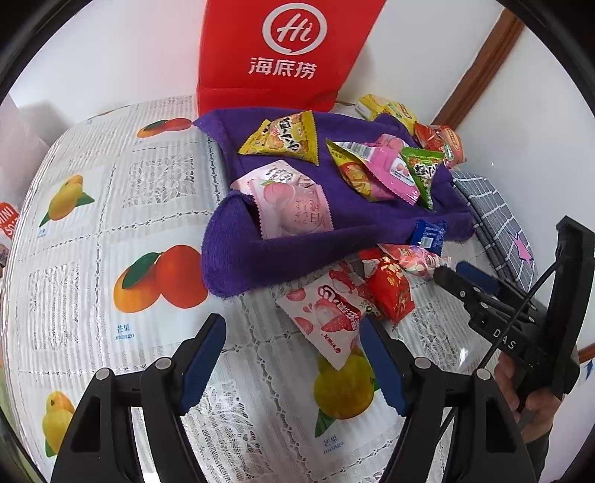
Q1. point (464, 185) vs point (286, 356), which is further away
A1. point (464, 185)

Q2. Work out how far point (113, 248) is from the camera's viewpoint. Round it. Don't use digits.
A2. fifteen centimetres

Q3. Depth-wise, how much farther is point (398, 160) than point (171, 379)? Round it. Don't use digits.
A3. thirteen centimetres

